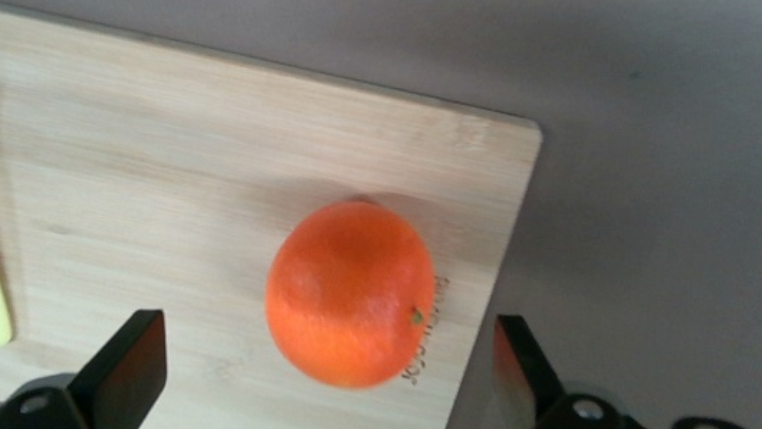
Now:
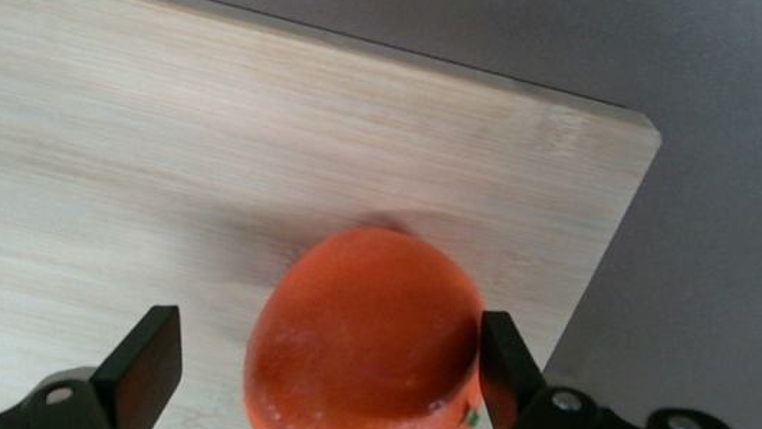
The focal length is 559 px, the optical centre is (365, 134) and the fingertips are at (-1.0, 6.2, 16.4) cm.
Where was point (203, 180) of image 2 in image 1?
[231, 176]
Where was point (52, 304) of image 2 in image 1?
[121, 275]
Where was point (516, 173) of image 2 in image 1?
[446, 164]
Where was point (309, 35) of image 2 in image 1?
[300, 74]
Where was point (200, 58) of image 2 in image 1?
[229, 91]
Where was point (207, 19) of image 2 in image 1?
[233, 65]
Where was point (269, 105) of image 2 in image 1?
[275, 122]
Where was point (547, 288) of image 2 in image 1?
[477, 250]
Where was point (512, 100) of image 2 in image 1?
[437, 112]
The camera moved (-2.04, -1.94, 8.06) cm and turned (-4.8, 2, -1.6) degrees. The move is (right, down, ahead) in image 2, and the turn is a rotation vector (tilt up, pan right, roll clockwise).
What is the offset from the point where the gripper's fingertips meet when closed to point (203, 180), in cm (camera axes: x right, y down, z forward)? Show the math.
In image 1: (231, 176)
Lens distortion: small
With the camera's turn undone = (231, 176) rotated by (4.8, -2, 1.6) degrees = (210, 125)
Disparity in y = 125 − 180 = -55 px
Pixels from centre = 125 − 134 = -9 px
Depth = (focal length × move down − pixels from centre × move ahead) / disparity = (559 × (-1.94) − (-9) × 8.06) / (-55) = (-1084.46 − (-72.54)) / (-55) = -1011.92 / (-55) = 18.4 cm
Right of the camera = (x − centre x) × depth / focal length = (203 − 365) × 18.4 / 559 = -5.3 cm
Down from the camera = (y − centre y) × depth / focal length = (180 − 134) × 18.4 / 559 = 1.5 cm
Offset = (right, down, depth) − fingertips = (-5.3, 1.5, 18.4) − (-1.0, 6.2, 16.4) = (-4.3, -4.7, 2.0) cm
If I closed now, would that point be between the fingertips? no
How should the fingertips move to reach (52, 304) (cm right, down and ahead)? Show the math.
In image 1: (121, 275)
Lens distortion: small
With the camera's turn undone = (121, 275) rotated by (4.8, -2, 1.6) degrees = (99, 221)
Disparity in y = 221 − 304 = -83 px
Pixels from centre = 221 − 134 = 87 px
Depth = (focal length × move down − pixels from centre × move ahead) / disparity = (559 × (-1.94) − 87 × 8.06) / (-83) = (-1084.46 − 701.22) / (-83) = -1785.68 / (-83) = 21.5 cm
Right of the camera = (x − centre x) × depth / focal length = (52 − 365) × 21.5 / 559 = -12.0 cm
Down from the camera = (y − centre y) × depth / focal length = (304 − 134) × 21.5 / 559 = 6.5 cm
Offset = (right, down, depth) − fingertips = (-12.0, 6.5, 21.5) − (-1.0, 6.2, 16.4) = (-11.0, 0.3, 5.1) cm
If I closed now, would that point be between the fingertips? no
